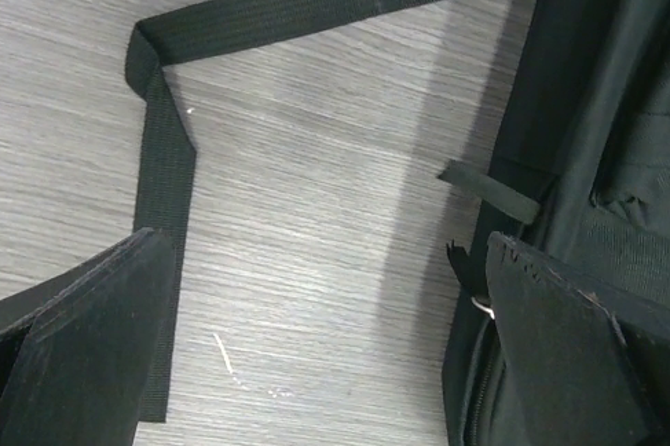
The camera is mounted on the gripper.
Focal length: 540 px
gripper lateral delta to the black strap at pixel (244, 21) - left: 4.0 centimetres
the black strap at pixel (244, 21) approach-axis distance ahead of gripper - 13.5 centimetres
